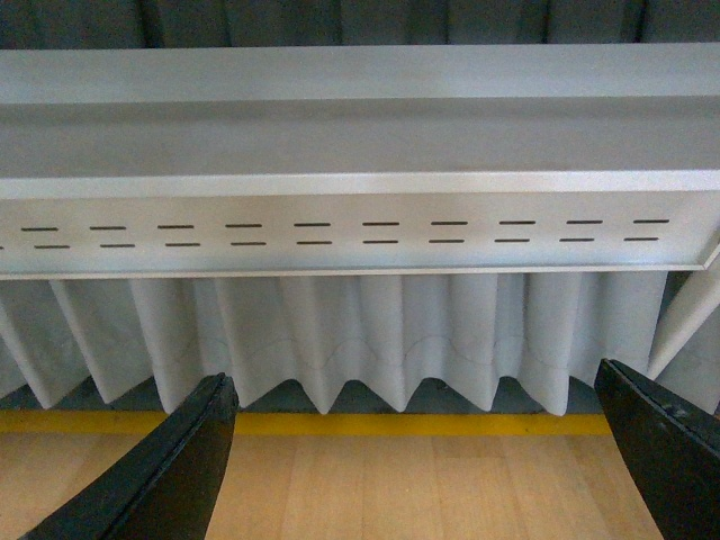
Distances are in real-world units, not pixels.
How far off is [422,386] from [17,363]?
0.691m

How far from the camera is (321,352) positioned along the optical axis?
723 millimetres

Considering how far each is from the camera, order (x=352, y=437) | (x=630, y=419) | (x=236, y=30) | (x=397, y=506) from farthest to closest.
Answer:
(x=352, y=437) → (x=397, y=506) → (x=236, y=30) → (x=630, y=419)

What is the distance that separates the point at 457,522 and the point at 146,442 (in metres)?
0.680

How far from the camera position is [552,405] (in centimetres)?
72.7

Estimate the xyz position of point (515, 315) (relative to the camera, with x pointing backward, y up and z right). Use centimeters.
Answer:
(-73.6, -6.6, 25.5)

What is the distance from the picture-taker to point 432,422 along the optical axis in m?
0.789

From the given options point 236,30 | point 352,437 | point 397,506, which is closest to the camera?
point 236,30

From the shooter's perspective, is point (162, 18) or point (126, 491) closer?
point (126, 491)

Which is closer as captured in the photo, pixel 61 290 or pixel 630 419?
pixel 630 419

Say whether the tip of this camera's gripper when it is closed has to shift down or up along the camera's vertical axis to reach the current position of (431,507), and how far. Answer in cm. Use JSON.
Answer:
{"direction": "down", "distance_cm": 32.7}

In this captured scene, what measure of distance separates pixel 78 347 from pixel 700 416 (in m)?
0.918

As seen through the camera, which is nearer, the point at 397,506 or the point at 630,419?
the point at 630,419

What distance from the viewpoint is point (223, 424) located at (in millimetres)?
92

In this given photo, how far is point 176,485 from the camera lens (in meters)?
0.074

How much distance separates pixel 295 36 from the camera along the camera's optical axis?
55.5 cm

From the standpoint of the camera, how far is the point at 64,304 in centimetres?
70.5

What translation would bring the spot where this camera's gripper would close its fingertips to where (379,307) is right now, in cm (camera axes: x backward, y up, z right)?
(-60.3, -2.8, 2.2)

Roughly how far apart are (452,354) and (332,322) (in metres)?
0.212

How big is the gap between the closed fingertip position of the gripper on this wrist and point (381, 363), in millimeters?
647

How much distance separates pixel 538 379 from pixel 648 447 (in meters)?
0.714

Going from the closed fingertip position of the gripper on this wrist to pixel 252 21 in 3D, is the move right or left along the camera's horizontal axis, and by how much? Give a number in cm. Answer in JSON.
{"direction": "left", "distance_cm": 13.7}

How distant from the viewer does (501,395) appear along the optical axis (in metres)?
0.814

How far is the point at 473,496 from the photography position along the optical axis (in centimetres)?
68.3

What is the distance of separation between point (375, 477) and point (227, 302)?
0.363m

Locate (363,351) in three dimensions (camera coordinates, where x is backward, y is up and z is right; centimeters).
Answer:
(-77.1, -13.1, 0.6)

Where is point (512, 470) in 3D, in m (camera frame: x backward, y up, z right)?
(-0.716, -0.314, 0.244)
